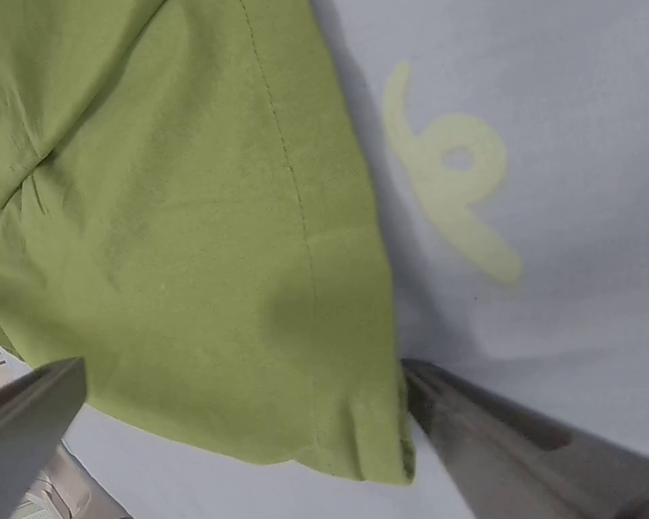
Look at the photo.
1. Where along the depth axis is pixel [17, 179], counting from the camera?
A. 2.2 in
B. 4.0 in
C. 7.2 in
C
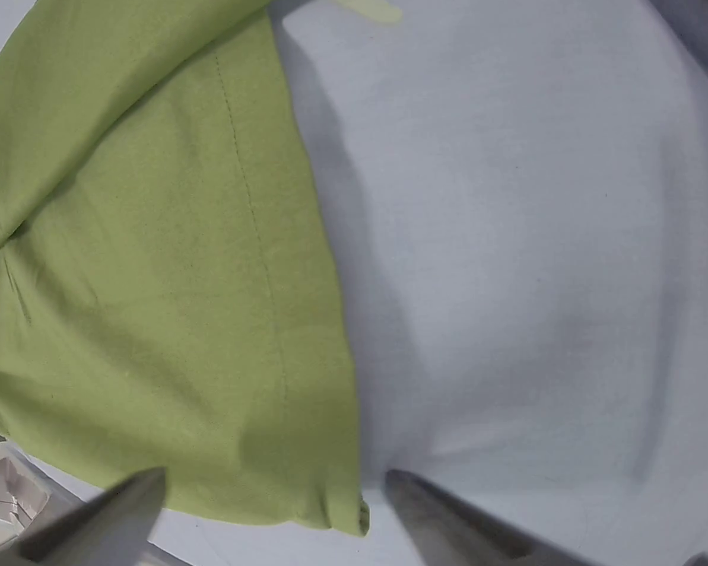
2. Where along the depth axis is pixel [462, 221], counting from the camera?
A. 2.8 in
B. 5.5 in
A
